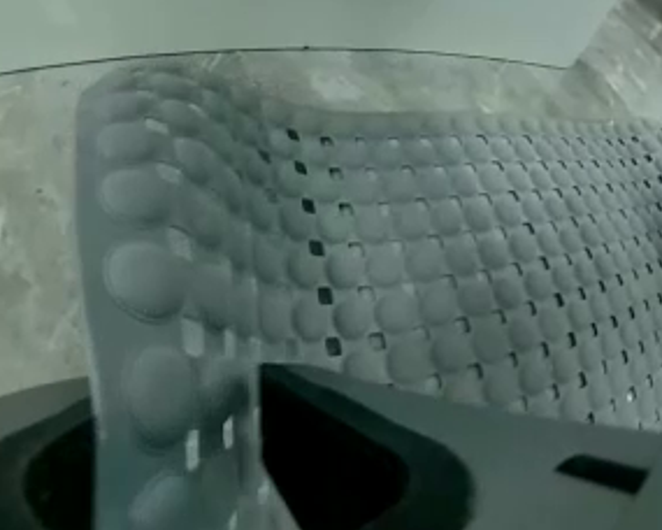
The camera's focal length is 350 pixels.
In camera coordinates, the spot at <386, 142> has a depth of 24.5 centimeters.
Between the spot at <377, 201> and the spot at <356, 108>, the one more in the foreground is the spot at <377, 201>.
Measured from the camera, the closer of the spot at <254, 47> and the spot at <105, 24> is the spot at <105, 24>.
As the crow flies, the spot at <342, 126> to the spot at <358, 126> is 2.2 centimeters.
